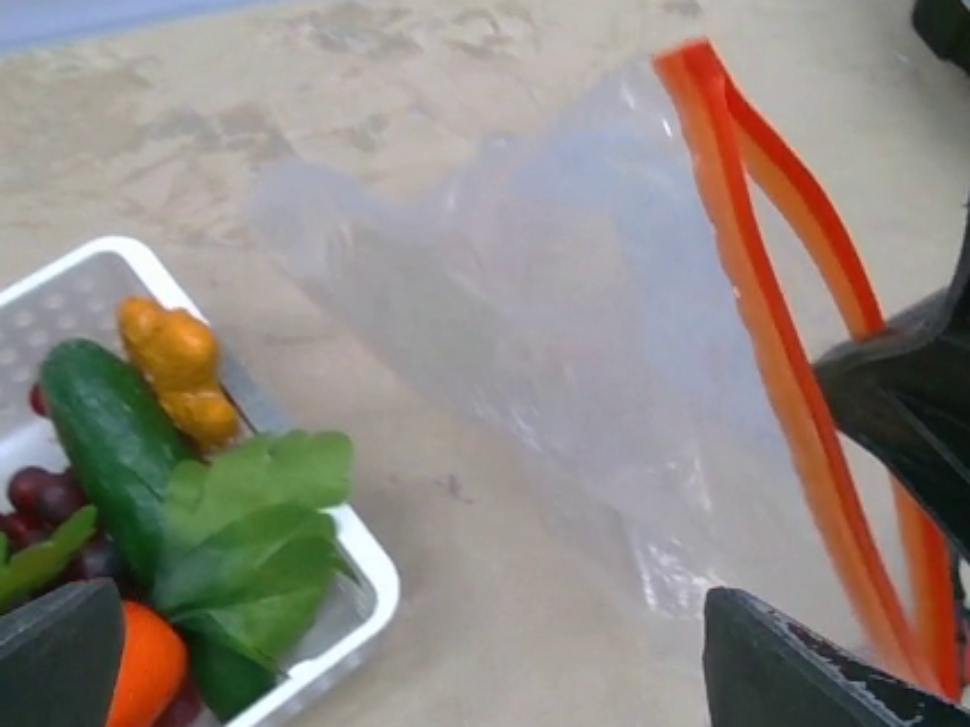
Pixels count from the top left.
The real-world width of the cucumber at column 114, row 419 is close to 4.1 cm.
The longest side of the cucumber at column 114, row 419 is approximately 8.0 cm.
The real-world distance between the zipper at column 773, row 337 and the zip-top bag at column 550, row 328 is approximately 29.6 cm.
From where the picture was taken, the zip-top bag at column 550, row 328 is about 49.8 cm away.
